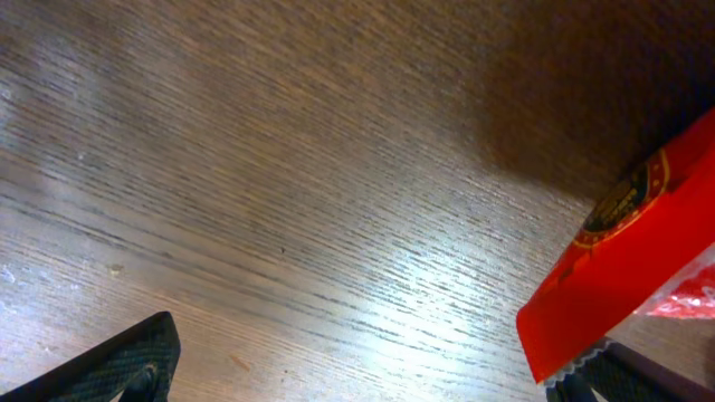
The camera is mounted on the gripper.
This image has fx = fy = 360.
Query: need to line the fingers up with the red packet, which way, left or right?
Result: Right
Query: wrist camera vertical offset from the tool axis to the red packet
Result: 2.9 cm up
